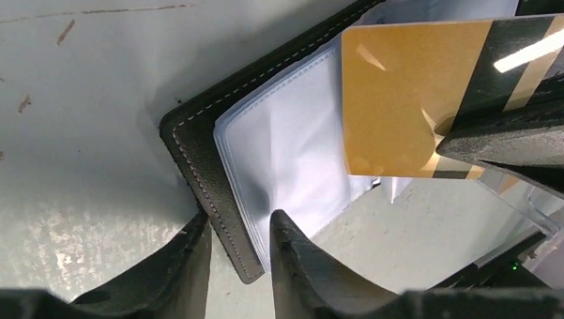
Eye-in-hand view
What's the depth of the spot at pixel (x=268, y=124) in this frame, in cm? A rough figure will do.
Estimated at 13 centimeters.

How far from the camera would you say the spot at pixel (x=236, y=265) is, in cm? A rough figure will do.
It's roughly 17 centimeters from the lens.

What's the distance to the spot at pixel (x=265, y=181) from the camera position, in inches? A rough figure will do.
6 inches, roughly.

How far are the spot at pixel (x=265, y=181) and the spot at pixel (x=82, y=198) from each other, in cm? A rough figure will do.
Roughly 6 centimeters in a straight line.

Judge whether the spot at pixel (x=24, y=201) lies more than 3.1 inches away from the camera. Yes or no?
yes

